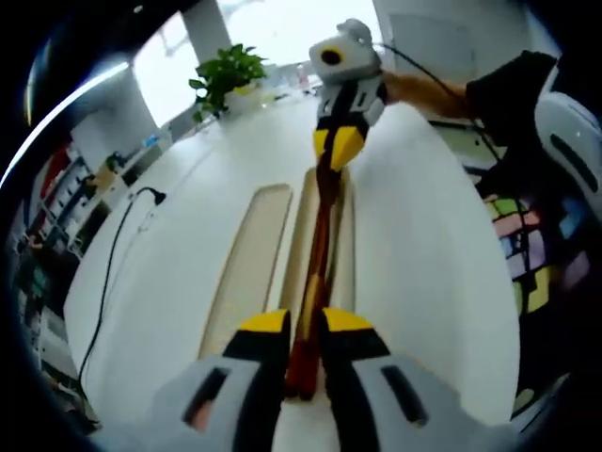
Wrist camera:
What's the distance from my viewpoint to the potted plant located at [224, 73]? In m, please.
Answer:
0.626
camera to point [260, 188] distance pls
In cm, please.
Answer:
27.0
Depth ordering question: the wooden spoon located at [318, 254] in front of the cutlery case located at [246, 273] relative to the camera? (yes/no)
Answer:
yes
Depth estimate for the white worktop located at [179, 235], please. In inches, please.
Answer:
10.2
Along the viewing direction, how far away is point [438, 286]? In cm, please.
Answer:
12.7
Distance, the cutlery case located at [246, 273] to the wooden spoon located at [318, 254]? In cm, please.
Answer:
7.8
